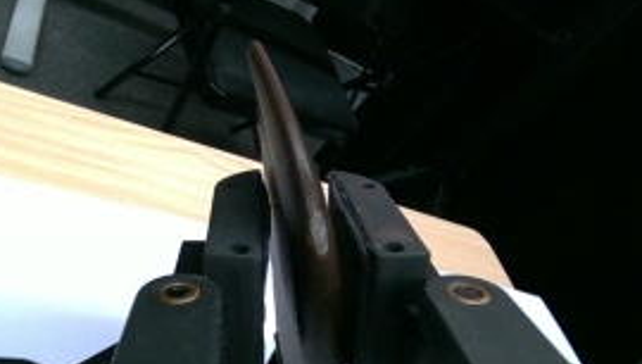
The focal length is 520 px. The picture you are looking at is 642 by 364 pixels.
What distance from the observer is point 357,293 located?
0.276 feet

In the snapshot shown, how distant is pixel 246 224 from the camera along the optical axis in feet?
0.295

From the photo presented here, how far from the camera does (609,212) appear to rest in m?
1.173

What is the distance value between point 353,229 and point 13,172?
0.262 meters

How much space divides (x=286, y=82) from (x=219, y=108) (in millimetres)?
155

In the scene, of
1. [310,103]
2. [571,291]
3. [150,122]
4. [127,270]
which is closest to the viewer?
[127,270]

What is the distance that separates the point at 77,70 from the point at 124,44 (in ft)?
0.800

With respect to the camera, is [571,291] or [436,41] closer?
[436,41]

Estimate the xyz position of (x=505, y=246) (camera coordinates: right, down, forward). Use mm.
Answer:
(450, 161, 1323)

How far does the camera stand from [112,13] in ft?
5.204

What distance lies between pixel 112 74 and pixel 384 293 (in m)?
1.468

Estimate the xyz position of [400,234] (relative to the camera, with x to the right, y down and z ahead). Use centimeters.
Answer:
(1.3, 0.9, 8.8)

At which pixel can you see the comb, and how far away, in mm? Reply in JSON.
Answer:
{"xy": [286, 134], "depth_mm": 91}

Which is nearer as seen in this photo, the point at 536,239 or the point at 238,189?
the point at 238,189

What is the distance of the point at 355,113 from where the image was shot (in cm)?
125.8

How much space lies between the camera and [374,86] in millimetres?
1180

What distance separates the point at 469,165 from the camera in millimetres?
1392

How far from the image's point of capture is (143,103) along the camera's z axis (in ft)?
4.529
